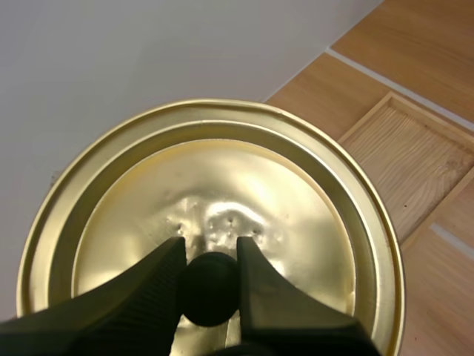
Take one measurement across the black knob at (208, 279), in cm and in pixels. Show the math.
Physical size ≈ 2.8 cm
Edge pixels: (208, 253), (208, 326)
Size in the image = 326 − 253 = 73 px
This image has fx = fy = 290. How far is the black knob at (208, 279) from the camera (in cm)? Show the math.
Distance = focal length × physical size / size in the image = 290 × 2.8 / 73 = 11.1 cm
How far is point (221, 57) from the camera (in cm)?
36.7
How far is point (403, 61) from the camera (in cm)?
48.7
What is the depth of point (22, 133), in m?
0.258
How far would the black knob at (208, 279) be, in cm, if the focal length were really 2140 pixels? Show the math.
Distance = focal length × physical size / size in the image = 2140 × 2.8 / 73 = 82.1 cm
